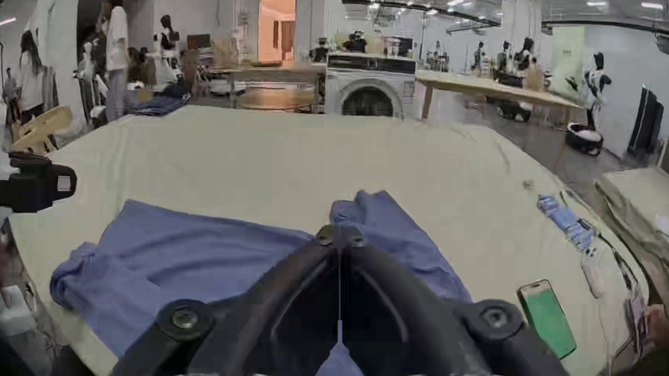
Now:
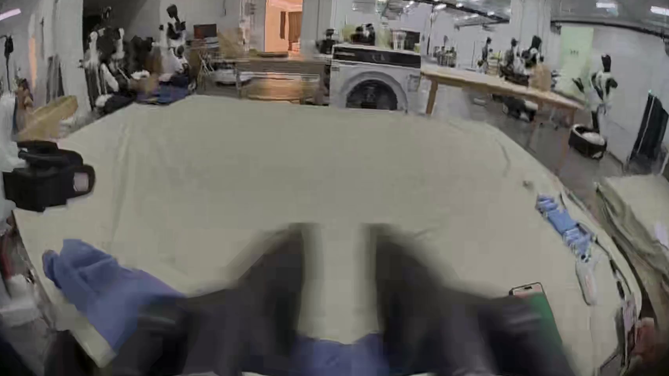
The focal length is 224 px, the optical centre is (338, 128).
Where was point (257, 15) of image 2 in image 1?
[250, 25]
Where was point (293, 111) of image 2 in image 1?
[288, 119]
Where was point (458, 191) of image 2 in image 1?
[458, 194]
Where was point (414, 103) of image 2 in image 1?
[410, 109]
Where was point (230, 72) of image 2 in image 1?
[224, 82]
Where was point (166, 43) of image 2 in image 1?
[160, 54]
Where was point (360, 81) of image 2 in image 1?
[355, 88]
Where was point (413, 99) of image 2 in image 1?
[409, 104]
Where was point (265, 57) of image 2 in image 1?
[259, 67]
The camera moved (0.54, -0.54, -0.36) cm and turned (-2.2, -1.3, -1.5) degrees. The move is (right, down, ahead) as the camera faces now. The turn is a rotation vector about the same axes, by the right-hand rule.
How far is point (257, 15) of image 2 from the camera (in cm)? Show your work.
Match in image 1: (250, 25)
Lens distortion: too large to triangulate
Depth by eye ≈ 571.2 cm
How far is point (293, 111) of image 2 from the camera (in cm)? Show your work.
Match in image 1: (288, 119)
Lens distortion: small
Without the rotation = (288, 119) rotated by (2.2, 1.3, 1.5) degrees = (294, 109)
Parallax in y = 109 - 111 = -2 px, too small to triangulate
Depth by eye ≈ 96.9 cm
